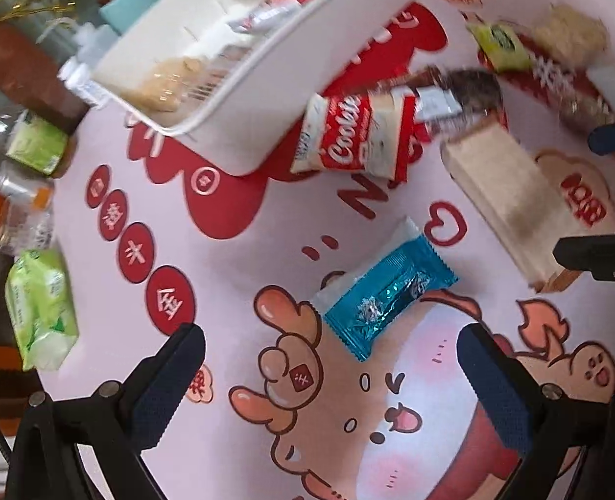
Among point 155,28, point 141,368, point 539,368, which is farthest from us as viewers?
point 155,28

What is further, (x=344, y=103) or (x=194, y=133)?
(x=344, y=103)

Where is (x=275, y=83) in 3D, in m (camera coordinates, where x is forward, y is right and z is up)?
(0.179, -0.023, 0.110)

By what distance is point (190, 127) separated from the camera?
0.15 metres

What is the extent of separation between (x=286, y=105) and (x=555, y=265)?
0.707ft

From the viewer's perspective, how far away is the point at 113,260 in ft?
0.87

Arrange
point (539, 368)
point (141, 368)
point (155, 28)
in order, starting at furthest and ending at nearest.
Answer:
point (155, 28) > point (539, 368) > point (141, 368)

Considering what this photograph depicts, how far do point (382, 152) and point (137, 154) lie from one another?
10.48 inches

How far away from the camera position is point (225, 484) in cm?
18.6

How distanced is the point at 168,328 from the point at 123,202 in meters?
0.15

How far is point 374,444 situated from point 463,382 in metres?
0.07

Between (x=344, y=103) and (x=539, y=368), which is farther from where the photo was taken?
(x=344, y=103)

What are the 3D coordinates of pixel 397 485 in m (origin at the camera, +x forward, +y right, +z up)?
(0.152, 0.058, -0.161)

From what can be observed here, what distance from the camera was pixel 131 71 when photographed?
0.890 feet

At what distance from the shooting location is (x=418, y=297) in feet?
0.58

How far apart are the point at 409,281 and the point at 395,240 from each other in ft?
0.12

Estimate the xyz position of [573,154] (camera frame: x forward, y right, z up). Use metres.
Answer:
(0.159, 0.208, 0.075)

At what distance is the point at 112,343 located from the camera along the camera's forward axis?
24.7 centimetres

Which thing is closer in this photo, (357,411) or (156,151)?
(357,411)

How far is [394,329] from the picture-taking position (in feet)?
0.59

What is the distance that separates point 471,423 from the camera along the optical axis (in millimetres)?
149

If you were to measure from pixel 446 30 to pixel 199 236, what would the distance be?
30.3cm

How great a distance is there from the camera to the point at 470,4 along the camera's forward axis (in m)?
0.21
